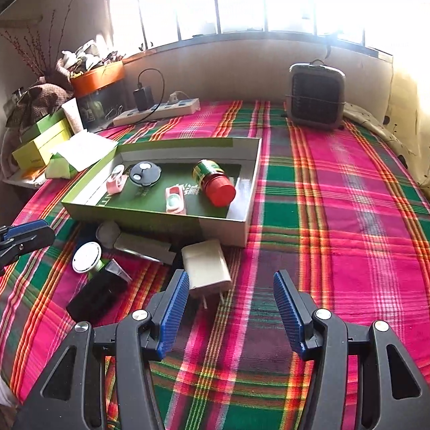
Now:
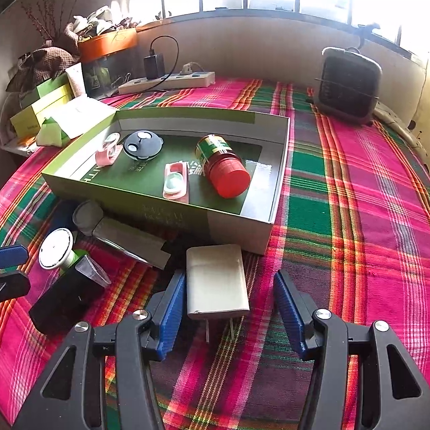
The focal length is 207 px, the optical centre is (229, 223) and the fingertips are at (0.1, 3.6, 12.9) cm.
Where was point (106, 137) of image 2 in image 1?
[113, 169]
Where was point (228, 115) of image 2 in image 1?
[212, 142]
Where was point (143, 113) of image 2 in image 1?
[141, 146]
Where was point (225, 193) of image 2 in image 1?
[217, 202]
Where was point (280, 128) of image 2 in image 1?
[253, 148]
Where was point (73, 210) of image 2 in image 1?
[95, 229]
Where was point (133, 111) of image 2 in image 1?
[132, 145]
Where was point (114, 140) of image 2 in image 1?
[120, 171]
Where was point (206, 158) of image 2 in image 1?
[201, 178]
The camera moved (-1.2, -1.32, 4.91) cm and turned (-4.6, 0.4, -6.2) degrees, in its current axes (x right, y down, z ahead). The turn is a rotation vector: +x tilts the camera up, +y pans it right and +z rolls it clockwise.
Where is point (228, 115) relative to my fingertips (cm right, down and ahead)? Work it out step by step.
Same point in image 1: (212, 142)
Lens distortion: too large to triangulate
Estimated depth ≈ 21.0 cm
Right of the camera ≈ -0.1 cm
Down from the camera ≈ -12.1 cm
From the fingertips = (right, down, depth) - fingertips = (-0.1, -12.1, 21.0) - (0.1, 3.6, 12.9) = (-0.2, -15.7, 8.1) cm
Between the fingers? no
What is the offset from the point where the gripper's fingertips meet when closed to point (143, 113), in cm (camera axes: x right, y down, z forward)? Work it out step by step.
Same point in image 1: (141, 146)
Lens distortion: too large to triangulate
Estimated depth ≈ 23.0 cm
Right of the camera ≈ -11.4 cm
Down from the camera ≈ -14.6 cm
From the fingertips = (right, down, depth) - fingertips = (-11.4, -14.6, 23.0) - (0.1, 3.6, 12.9) = (-11.5, -18.2, 10.1) cm
Between the fingers? no
